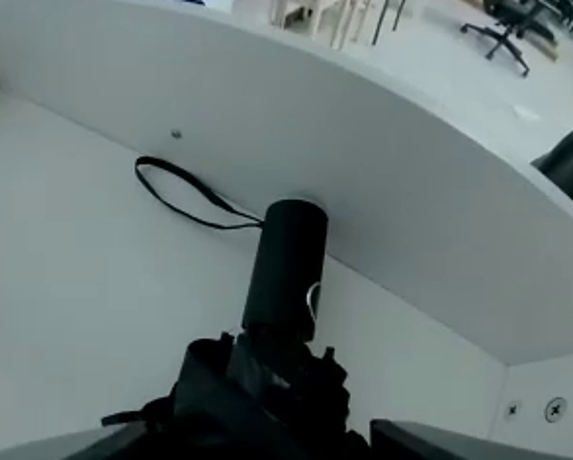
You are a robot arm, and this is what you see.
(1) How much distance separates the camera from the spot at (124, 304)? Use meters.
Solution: Depth: 0.184 meters.
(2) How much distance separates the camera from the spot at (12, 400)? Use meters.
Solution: Depth: 0.136 meters.
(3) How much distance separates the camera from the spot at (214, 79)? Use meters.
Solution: Depth: 0.156 meters.
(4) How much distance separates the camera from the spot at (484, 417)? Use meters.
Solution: Depth: 0.191 meters.
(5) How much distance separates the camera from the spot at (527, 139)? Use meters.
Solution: Depth: 1.562 meters.
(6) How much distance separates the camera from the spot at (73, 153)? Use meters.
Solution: Depth: 0.233 meters.
